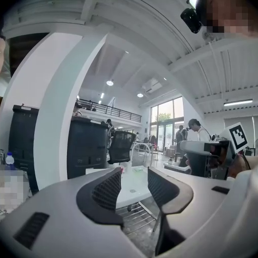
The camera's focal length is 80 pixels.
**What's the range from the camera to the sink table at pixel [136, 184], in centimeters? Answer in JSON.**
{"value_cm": 56.4}

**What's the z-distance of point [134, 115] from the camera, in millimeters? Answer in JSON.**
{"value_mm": 7373}

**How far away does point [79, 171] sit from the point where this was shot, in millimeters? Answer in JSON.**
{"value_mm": 709}

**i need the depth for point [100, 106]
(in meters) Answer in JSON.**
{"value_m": 6.133}

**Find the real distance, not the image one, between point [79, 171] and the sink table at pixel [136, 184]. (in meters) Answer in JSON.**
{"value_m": 0.632}

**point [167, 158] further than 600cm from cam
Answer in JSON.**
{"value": false}

